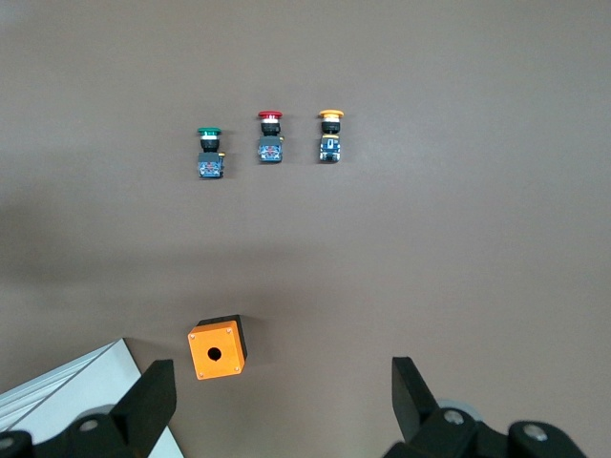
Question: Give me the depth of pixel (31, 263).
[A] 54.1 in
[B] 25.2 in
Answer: [B] 25.2 in

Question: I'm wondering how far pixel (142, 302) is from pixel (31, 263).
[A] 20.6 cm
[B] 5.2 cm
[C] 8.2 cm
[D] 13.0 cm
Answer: [A] 20.6 cm

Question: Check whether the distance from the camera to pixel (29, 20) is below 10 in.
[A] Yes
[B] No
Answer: [B] No

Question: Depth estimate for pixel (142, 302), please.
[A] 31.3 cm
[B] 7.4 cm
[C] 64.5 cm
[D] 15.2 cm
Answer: [C] 64.5 cm

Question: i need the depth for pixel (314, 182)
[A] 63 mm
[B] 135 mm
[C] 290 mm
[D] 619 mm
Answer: [D] 619 mm

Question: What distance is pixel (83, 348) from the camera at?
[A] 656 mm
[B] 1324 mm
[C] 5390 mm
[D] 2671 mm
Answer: [A] 656 mm

